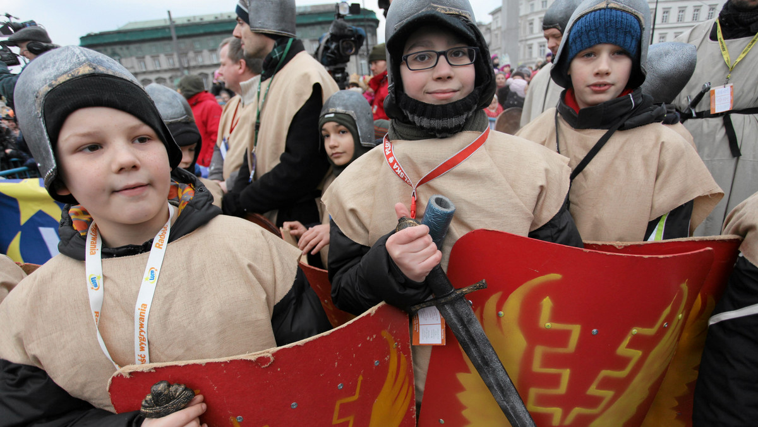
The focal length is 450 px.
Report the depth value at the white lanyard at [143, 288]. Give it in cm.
Around 67.6cm
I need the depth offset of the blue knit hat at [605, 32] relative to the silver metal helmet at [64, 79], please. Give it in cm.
Around 34.0cm
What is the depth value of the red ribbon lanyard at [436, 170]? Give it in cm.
Around 76.0cm
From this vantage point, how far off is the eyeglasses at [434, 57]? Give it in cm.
Around 77.5cm
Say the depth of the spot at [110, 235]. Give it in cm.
Around 71.5cm
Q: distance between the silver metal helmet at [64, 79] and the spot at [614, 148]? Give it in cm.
Around 100.9cm
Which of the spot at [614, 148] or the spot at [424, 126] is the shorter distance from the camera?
The spot at [424, 126]
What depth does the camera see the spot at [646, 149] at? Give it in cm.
Around 96.4cm
